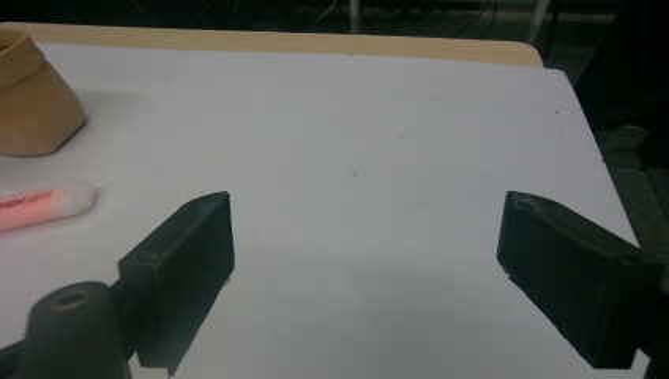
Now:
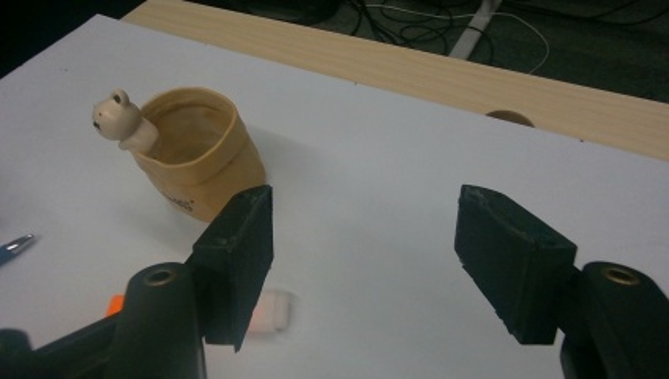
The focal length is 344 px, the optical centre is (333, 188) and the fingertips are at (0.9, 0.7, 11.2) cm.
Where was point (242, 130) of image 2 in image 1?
[35, 51]
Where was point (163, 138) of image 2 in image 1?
out of view
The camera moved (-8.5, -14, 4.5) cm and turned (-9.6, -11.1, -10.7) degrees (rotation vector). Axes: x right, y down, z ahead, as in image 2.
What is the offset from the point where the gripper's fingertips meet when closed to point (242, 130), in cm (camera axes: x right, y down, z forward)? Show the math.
Same point in image 1: (35, 51)
Lens distortion: small
Corrected for the turn = (35, 51) rotated by (9.6, 11.1, 10.7) degrees = (148, -44)
Shift in y = -44 − 130 = -174 px
Pixels from centre = -44 − 188 = -232 px
Depth = (focal length × move down − pixels from centre × move ahead) ÷ shift = (344 × (-14) − (-232) × 4.5) ÷ (-174) = (-4816 − (-1044)) ÷ (-174) = -3772 ÷ (-174) = 21.7 cm
Right of the camera = (x − centre x) × depth ÷ focal length = (242 − 333) × 21.7 ÷ 344 = -5.7 cm
Down from the camera = (y − centre y) × depth ÷ focal length = (130 − 188) × 21.7 ÷ 344 = -3.7 cm
From the fingertips = (right, down, depth) − fingertips = (-5.7, -3.7, 21.7) − (0.9, 0.7, 11.2) = (-6.6, -4.4, 10.5) cm
Between the fingers? no
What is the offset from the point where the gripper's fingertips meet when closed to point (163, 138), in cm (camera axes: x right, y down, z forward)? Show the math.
Same point in image 1: out of view, so can't triangulate
Depth ≈ 24.2 cm
Right of the camera ≈ -12.1 cm
Down from the camera ≈ -3.6 cm
From the fingertips = (right, down, depth) − fingertips = (-12.1, -3.6, 24.2) − (0.9, 0.7, 11.2) = (-13.0, -4.3, 13.0) cm
Between the fingers? no
